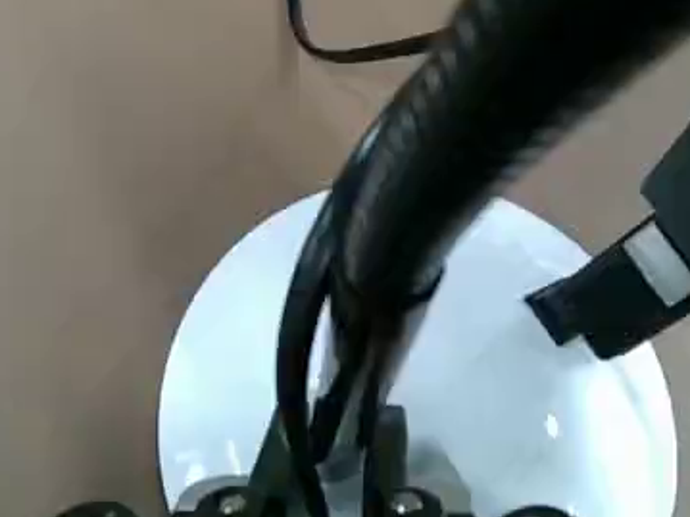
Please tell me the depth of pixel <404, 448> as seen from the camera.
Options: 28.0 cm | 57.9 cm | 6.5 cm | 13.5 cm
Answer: 13.5 cm
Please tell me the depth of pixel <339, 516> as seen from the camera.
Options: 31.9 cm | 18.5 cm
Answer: 18.5 cm
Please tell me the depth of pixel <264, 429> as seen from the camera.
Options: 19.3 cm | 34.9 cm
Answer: 19.3 cm
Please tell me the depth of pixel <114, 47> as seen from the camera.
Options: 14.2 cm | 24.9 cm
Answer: 24.9 cm
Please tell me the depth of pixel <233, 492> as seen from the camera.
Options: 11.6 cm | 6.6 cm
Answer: 11.6 cm
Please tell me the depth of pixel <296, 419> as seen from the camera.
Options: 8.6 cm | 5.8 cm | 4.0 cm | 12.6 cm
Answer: 12.6 cm
